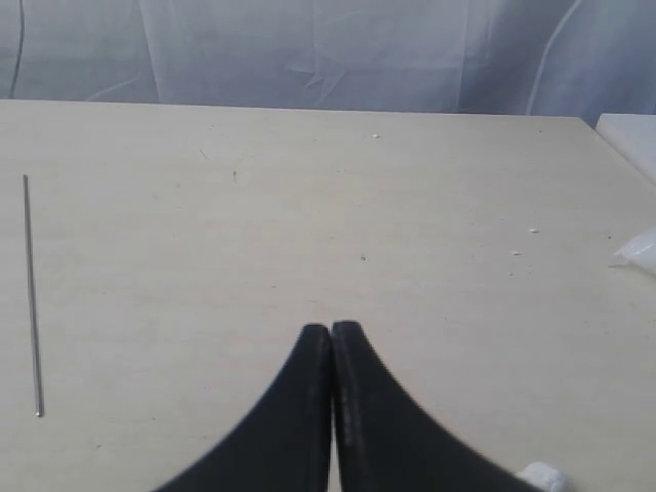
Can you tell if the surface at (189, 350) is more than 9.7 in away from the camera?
yes
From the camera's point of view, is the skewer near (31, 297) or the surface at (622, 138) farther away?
The surface at (622, 138) is more distant.
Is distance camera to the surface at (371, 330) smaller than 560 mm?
yes
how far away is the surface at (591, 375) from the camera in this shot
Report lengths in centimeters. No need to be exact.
Somewhere near 33 cm.
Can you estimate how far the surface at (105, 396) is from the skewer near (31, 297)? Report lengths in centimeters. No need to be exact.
Roughly 11 cm in a straight line.
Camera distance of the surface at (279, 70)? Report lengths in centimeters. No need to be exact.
Roughly 78 cm from the viewpoint.
